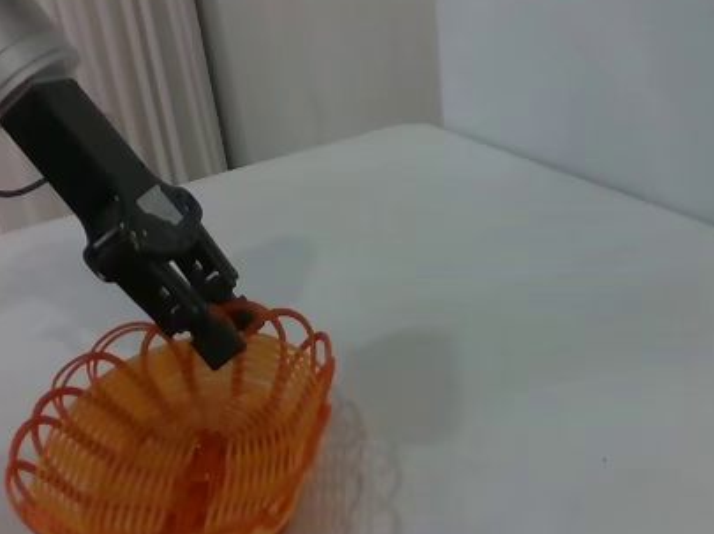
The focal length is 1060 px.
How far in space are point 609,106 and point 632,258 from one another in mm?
129

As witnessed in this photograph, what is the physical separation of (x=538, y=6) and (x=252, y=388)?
387mm

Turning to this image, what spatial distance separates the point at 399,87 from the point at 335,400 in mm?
948

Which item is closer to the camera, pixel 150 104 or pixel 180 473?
pixel 180 473

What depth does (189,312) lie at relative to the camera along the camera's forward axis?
0.426 metres

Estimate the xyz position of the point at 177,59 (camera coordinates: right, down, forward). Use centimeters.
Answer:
(-34.1, -39.4, 202.1)

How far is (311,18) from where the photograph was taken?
1588 mm

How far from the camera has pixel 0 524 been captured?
0.448 meters

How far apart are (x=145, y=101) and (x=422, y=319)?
1.548 meters

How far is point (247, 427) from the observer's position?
0.462 m

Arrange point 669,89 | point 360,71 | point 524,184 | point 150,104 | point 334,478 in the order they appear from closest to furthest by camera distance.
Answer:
1. point 334,478
2. point 669,89
3. point 524,184
4. point 360,71
5. point 150,104

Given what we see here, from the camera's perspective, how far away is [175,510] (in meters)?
0.431

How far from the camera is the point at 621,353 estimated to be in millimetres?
515

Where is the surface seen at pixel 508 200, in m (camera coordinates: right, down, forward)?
(0.102, -0.045, 0.724)

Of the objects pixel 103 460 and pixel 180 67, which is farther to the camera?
pixel 180 67

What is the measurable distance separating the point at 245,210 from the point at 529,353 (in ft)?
1.013

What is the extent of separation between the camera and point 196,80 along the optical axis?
6.740 ft

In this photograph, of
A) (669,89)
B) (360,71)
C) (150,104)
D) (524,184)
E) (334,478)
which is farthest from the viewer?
(150,104)

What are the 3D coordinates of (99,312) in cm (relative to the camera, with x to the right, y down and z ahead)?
(-15.5, 2.8, 63.7)

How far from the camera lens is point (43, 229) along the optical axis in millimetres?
788

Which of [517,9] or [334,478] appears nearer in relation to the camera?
[334,478]

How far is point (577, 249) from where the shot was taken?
63.3 cm

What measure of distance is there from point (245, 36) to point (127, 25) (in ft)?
0.812
